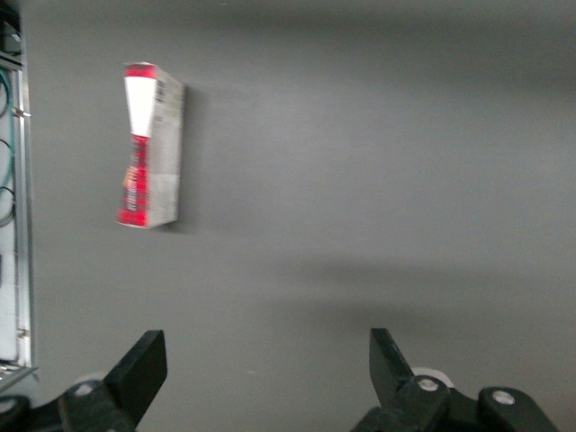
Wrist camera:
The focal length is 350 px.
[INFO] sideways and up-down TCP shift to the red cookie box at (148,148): Left 7 in / up 4 in
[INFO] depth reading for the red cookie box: 18 in
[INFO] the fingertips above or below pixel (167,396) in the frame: Above
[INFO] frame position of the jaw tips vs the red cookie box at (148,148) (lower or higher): Lower
